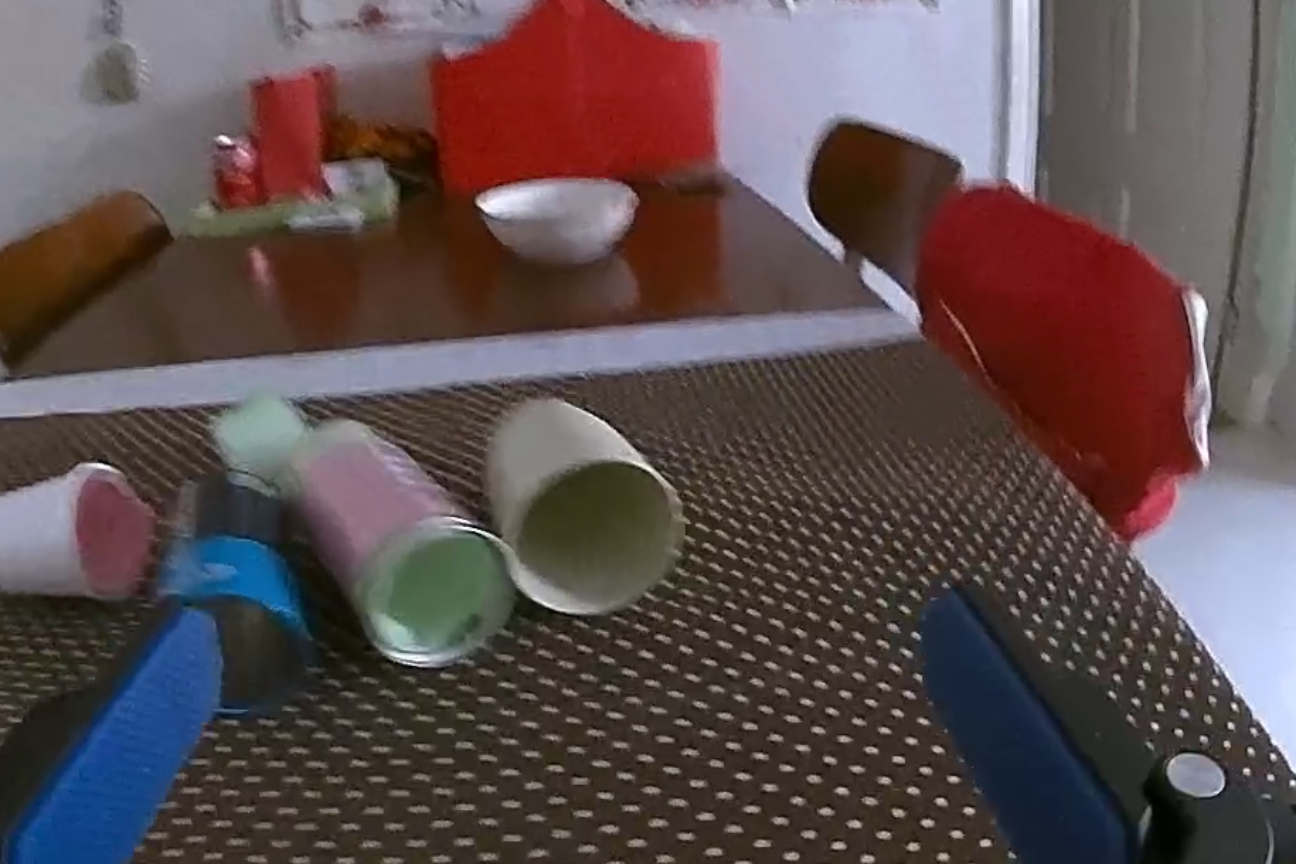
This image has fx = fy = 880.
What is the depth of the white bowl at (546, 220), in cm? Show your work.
Actual span ≈ 15.6 cm
Opposite edges: (485, 222), (632, 222)
Span in pixels = 632 − 485 = 147 px
Depth = focal length × actual span / span in pixels = 880 × 15.6 / 147 = 93.4 cm
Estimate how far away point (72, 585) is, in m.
0.390
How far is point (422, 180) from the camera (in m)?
1.309
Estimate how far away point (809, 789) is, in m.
0.287
